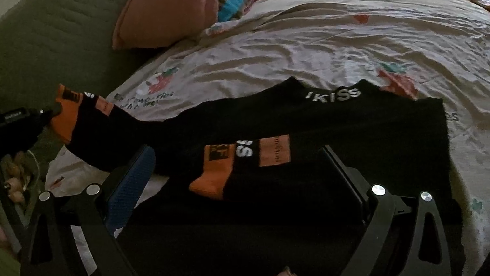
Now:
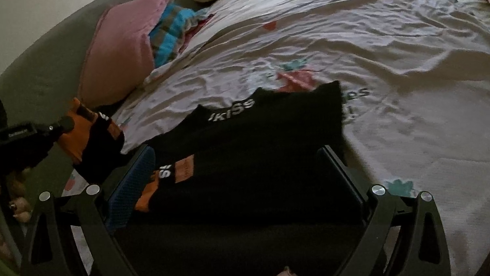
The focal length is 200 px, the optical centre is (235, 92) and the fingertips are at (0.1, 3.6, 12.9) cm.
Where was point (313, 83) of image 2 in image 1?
[415, 92]
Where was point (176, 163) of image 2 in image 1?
[261, 141]
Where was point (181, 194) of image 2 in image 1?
[271, 182]
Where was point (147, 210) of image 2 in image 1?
[219, 197]
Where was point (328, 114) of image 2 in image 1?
[438, 128]
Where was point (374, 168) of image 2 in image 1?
[466, 187]
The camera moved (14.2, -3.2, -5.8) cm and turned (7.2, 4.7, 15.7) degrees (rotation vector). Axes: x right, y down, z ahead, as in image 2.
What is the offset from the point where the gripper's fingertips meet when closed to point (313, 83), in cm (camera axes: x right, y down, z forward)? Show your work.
In image 1: (415, 92)
Lens distortion: too large to triangulate
Estimated depth ≈ 31.2 cm
Right of the camera ≈ 12.8 cm
Down from the camera ≈ -1.5 cm
From the fingertips = (right, down, depth) - fingertips = (12.8, -1.5, 31.2) - (0.1, 3.6, 12.9) = (12.7, -5.1, 18.3) cm
If I closed now, would that point be between the fingertips? no
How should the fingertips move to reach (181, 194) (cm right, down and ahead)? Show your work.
In image 1: (271, 182)
Lens distortion: too large to triangulate
Estimated depth ≈ 25.6 cm
Right of the camera ≈ -7.8 cm
Down from the camera ≈ 14.8 cm
From the fingertips = (right, down, depth) - fingertips = (-7.8, 14.8, 25.6) - (0.1, 3.6, 12.9) = (-7.9, 11.2, 12.7) cm
If I closed now, would that point be between the fingertips? no
